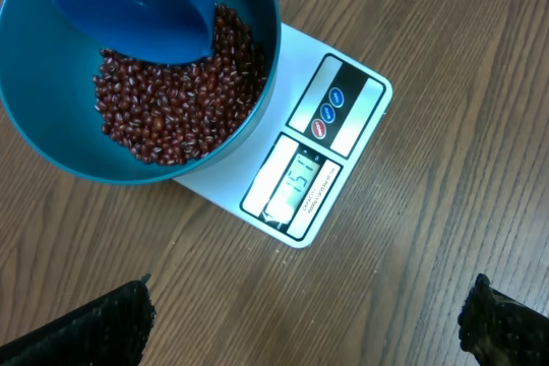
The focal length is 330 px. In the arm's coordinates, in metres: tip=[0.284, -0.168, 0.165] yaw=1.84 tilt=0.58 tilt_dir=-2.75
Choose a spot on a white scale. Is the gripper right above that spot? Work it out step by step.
White scale: pixel (277, 182)
Where the gripper would land: (328, 251)
Error right in the picture ≈ -0.039 m
Error up in the picture ≈ 0.052 m
Picture right, in the arm's axes = (cos(yaw), sin(yaw)) = (cos(1.84), sin(1.84)) = (-0.266, 0.964)
Picture up, in the arm's axes = (-sin(yaw), cos(yaw)) = (-0.964, -0.266)
Move = error right · picture right + error up · picture up = -0.039 · (-0.266, 0.964) + 0.052 · (-0.964, -0.266) = (-0.040, -0.051) m
Goal = tip + move = (0.284, -0.168) + (-0.040, -0.051) = (0.244, -0.219) m
Distance to move = √((-0.040)² + (-0.051)²) = 0.065 m
Lined up (within 0.02 m)? 0.065 ≥ 0.02, so no
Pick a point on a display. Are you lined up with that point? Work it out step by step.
Display: pixel (302, 172)
Where the gripper would land: (328, 251)
Error right in the picture ≈ -0.020 m
Error up in the picture ≈ 0.060 m
Picture right, in the arm's axes = (cos(yaw), sin(yaw)) = (cos(1.84), sin(1.84)) = (-0.266, 0.964)
Picture up, in the arm's axes = (-sin(yaw), cos(yaw)) = (-0.964, -0.266)
Move = error right · picture right + error up · picture up = -0.020 · (-0.266, 0.964) + 0.060 · (-0.964, -0.266) = (-0.053, -0.035) m
Goal = tip + move = (0.284, -0.168) + (-0.053, -0.035) = (0.231, -0.203) m
Distance to move = √((-0.053)² + (-0.035)²) = 0.064 m
Lined up (within 0.02 m)? 0.064 ≥ 0.02, so no
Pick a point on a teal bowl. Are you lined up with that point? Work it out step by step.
Teal bowl: pixel (46, 56)
Where the gripper would land: (328, 251)
Error right in the picture ≈ -0.180 m
Error up in the picture ≈ 0.126 m
Picture right, in the arm's axes = (cos(yaw), sin(yaw)) = (cos(1.84), sin(1.84)) = (-0.266, 0.964)
Picture up, in the arm's axes = (-sin(yaw), cos(yaw)) = (-0.964, -0.266)
Move = error right · picture right + error up · picture up = -0.180 · (-0.266, 0.964) + 0.126 · (-0.964, -0.266) = (-0.074, -0.207) m
Goal = tip + move = (0.284, -0.168) + (-0.074, -0.207) = (0.210, -0.375) m
Distance to move = √((-0.074)² + (-0.207)²) = 0.220 m
Lined up (within 0.02 m)? 0.220 ≥ 0.02, so no
